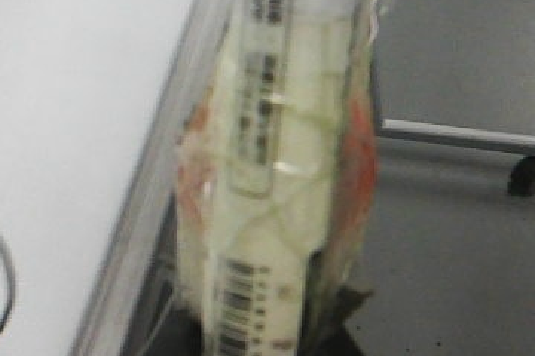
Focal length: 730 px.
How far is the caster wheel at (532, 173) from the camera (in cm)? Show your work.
Real size: about 6.0 cm
Edge pixels: (532, 156), (532, 195)
Apparent size = 195 - 156 = 39 px
Depth = focal length * real size / apparent size = 730 * 6.0 / 39 = 112.3 cm
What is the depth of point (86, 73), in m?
0.283
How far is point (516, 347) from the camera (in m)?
1.044
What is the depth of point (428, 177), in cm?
119.9
